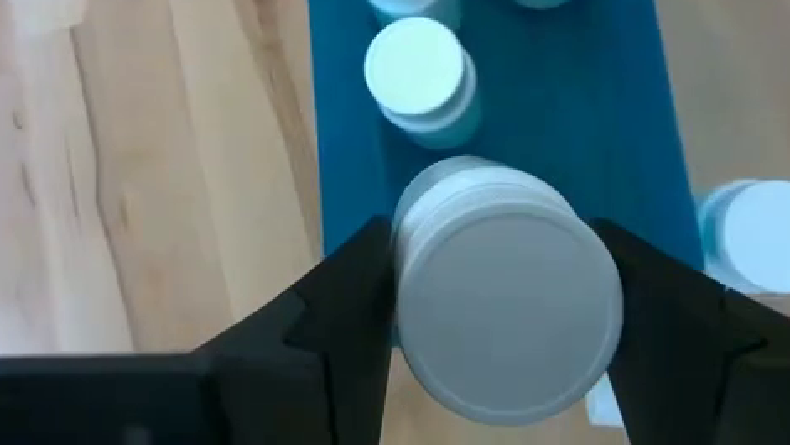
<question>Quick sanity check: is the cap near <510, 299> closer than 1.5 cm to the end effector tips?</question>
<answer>nope</answer>
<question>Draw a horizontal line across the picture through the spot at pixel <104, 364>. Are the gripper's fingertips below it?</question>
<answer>nope</answer>
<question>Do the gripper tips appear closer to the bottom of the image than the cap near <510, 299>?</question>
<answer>nope</answer>
